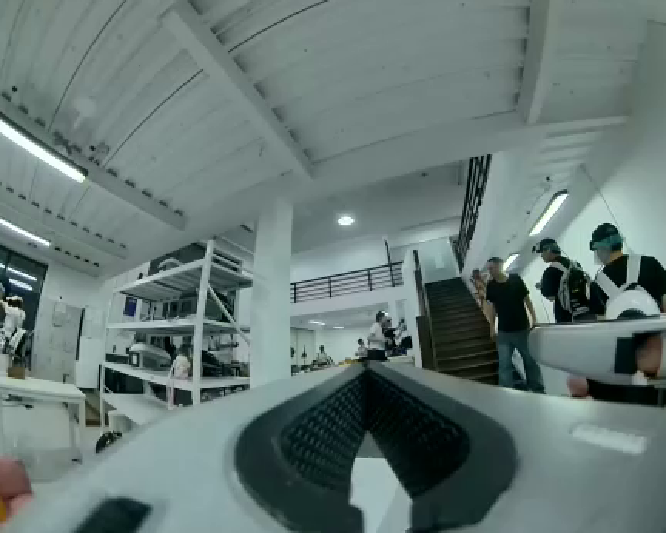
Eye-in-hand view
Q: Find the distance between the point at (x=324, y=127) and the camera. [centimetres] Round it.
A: I'd estimate 176 centimetres.
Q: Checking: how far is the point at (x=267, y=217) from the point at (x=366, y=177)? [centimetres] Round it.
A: My estimate is 100 centimetres.
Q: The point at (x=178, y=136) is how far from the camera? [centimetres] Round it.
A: About 172 centimetres.
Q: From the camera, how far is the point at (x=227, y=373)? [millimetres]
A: Depth: 2034 millimetres.
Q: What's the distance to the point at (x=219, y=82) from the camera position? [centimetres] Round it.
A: Estimated at 117 centimetres.
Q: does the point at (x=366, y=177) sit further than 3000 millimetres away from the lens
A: Nope.
